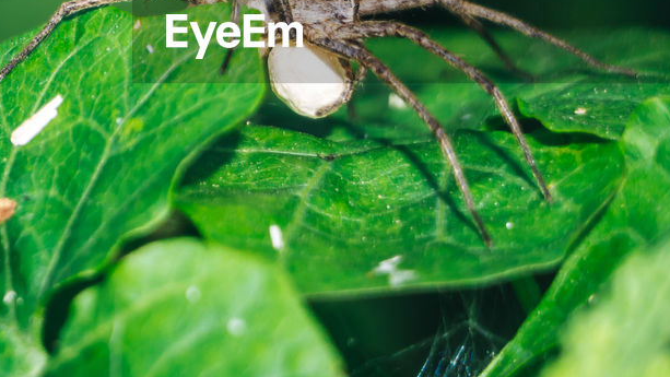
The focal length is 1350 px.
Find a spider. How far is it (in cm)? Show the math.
Position in the image: (342, 44)
Opposite edges: (62, 4), (633, 72)
Apparent span = sqrt((633 - 62)^2 + (72 - 4)^2) = 575 px
Real span: about 4.3 cm
Distance from the camera = focal length * real span / apparent span = 1350 * 4.3 / 575 = 10.1 cm
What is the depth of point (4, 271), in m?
0.062
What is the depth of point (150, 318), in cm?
5.6
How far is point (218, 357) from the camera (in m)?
0.054
